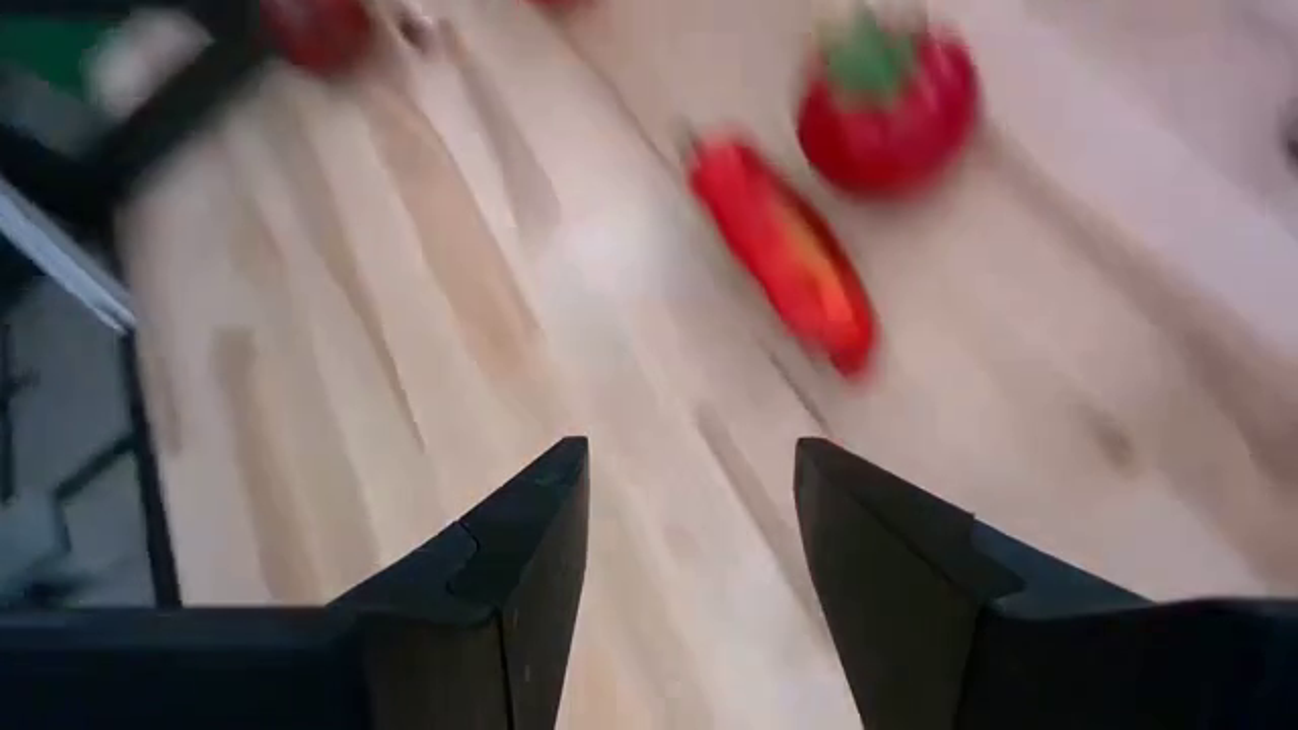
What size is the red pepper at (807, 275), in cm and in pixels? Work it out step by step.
True size ≈ 11.5 cm
Opposite edges: (708, 141), (867, 356)
Size in the image = sqrt((867 - 708)^2 + (356 - 141)^2) = 267 px
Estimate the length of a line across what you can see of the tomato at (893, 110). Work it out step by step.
True size ≈ 6.1 cm
Opposite edges: (807, 84), (968, 134)
Size in the image = sqrt((968 - 807)^2 + (134 - 84)^2) = 169 px
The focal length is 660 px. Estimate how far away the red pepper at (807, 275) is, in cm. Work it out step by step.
Depth = focal length * true size / size in the image = 660 * 11.5 / 267 = 28.4 cm
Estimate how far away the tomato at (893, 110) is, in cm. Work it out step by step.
Depth = focal length * true size / size in the image = 660 * 6.1 / 169 = 23.8 cm
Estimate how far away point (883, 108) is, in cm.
23.2
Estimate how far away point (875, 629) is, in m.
0.083
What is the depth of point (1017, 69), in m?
0.280
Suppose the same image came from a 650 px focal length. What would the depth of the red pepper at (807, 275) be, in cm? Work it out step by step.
Depth = focal length * true size / size in the image = 650 * 11.5 / 267 = 28.0 cm
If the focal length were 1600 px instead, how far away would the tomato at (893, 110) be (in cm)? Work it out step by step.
Depth = focal length * true size / size in the image = 1600 * 6.1 / 169 = 57.8 cm
